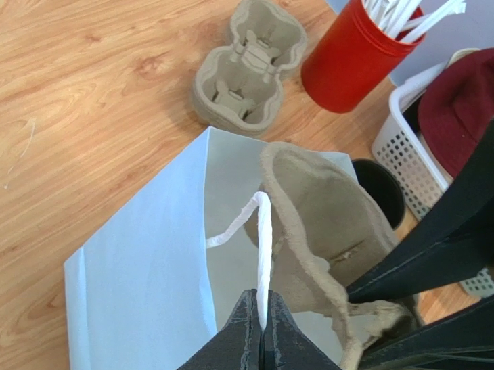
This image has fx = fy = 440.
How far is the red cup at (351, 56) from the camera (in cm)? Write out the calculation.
Physical size: about 9.9 cm
Opposite edges: (324, 36), (382, 78)
Apparent size = sqrt((382 - 324)^2 + (78 - 36)^2) = 72 px
Distance = focal length * physical size / apparent size = 440 * 9.9 / 72 = 60.5 cm
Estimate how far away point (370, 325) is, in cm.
18.9
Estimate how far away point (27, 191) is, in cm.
45.5
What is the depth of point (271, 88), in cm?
55.8
